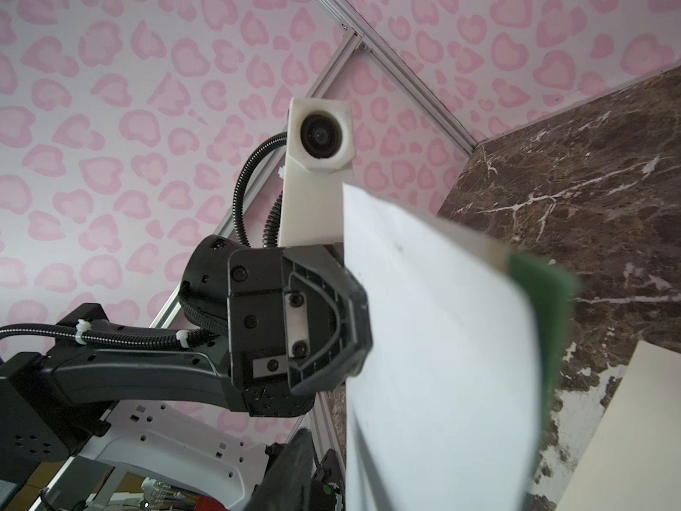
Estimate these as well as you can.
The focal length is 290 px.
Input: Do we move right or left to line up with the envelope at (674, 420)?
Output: Right.
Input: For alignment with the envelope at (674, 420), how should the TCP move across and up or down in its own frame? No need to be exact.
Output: 22 cm right, then 11 cm down.
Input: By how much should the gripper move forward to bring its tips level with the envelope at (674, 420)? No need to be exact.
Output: About 7 cm.
